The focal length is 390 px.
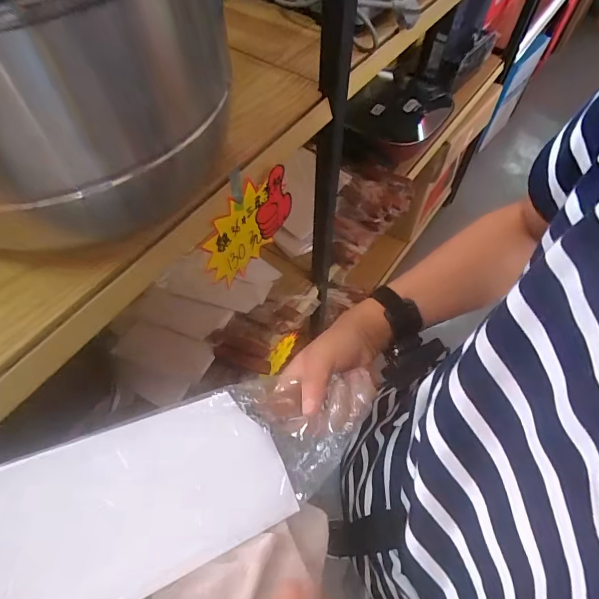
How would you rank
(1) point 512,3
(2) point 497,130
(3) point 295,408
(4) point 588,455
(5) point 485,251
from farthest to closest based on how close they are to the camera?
(2) point 497,130 > (1) point 512,3 > (5) point 485,251 > (3) point 295,408 > (4) point 588,455

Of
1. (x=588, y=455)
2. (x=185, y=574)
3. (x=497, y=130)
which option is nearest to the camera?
(x=588, y=455)

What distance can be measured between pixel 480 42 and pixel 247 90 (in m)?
1.102

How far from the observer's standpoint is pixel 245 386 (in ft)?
1.079

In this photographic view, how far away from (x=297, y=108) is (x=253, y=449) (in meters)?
0.428

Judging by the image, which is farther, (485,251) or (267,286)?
(267,286)

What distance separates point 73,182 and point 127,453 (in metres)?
0.241

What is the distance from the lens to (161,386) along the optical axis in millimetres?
773

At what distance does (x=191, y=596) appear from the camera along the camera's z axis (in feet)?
0.805

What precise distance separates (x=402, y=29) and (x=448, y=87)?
75.6 centimetres

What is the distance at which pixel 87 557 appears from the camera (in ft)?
0.774

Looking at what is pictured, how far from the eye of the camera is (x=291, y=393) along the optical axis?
33.5cm

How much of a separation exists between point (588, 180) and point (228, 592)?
1.100ft

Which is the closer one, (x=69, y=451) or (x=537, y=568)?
(x=537, y=568)

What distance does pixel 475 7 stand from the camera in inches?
49.31

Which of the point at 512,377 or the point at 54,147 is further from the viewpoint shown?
the point at 54,147

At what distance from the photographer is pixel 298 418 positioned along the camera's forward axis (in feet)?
1.057

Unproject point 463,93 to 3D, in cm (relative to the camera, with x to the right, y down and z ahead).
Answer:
(54.4, -68.3, 130.5)

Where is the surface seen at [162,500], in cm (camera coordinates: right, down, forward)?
(-9.4, 13.8, 27.0)

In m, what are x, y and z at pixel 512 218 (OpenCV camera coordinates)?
(0.227, -0.087, 0.420)

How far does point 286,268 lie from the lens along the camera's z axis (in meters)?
0.940

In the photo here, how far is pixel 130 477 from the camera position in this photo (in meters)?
0.268

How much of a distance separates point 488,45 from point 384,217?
835 mm
